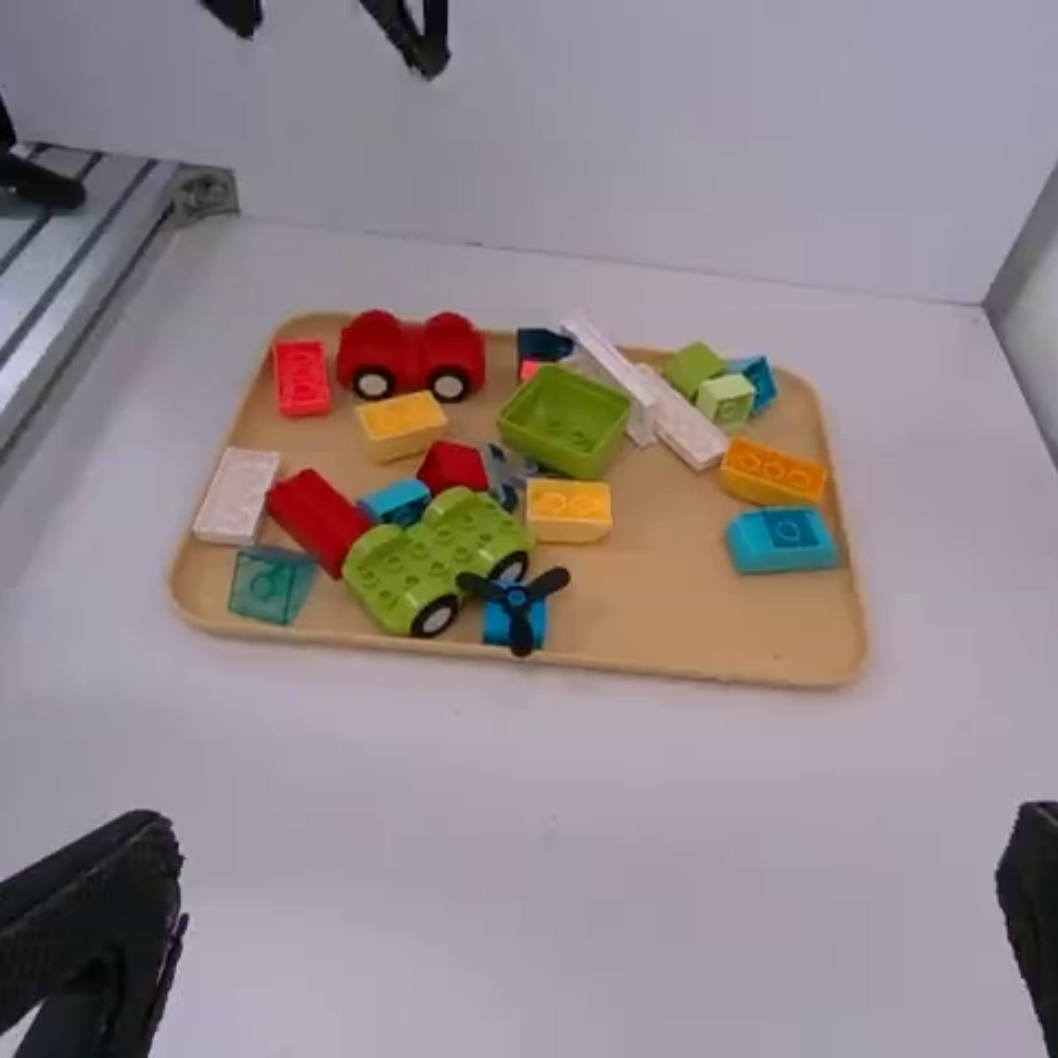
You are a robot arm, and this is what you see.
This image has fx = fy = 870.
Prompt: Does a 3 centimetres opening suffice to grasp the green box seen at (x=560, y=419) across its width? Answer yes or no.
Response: no

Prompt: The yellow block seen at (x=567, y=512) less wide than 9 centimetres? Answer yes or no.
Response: yes

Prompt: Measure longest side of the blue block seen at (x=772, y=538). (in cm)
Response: about 6.1 centimetres

